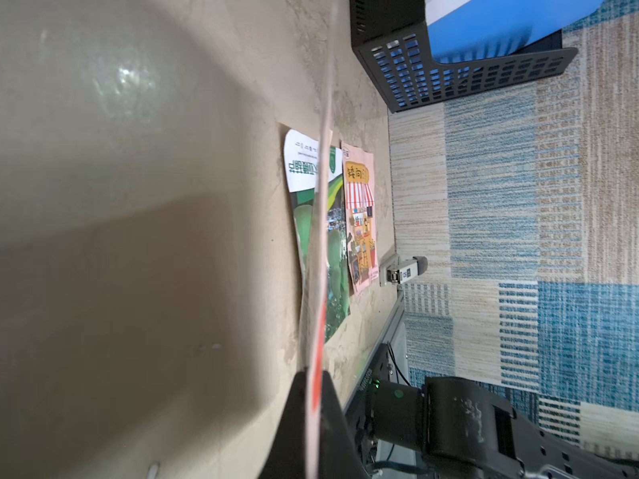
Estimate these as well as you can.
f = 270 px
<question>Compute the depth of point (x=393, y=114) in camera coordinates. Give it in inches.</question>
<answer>About 23.0 in from the camera.</answer>
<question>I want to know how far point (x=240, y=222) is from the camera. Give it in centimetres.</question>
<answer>The camera is 15.7 cm from point (x=240, y=222).</answer>
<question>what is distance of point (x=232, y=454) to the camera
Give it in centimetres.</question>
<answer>About 14.8 cm from the camera.</answer>
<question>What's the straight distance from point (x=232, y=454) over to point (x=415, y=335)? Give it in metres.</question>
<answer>About 0.564 m, straight-line.</answer>
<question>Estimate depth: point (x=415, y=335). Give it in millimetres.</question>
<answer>The depth is 632 mm.</answer>
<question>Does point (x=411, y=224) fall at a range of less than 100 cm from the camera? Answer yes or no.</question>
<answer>yes</answer>
